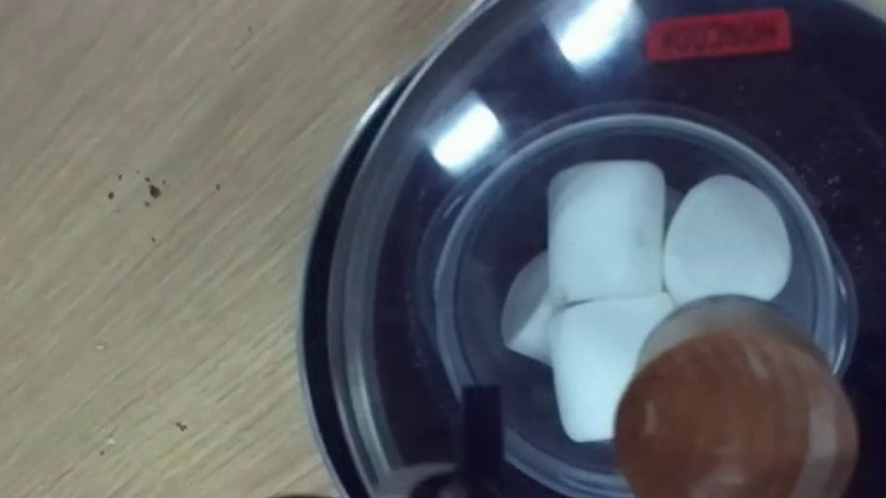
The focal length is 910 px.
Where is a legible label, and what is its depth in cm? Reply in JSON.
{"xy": [744, 33], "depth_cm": 17.9}
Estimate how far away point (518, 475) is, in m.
0.211
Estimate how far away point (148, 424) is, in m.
0.309
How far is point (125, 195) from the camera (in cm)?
29.1
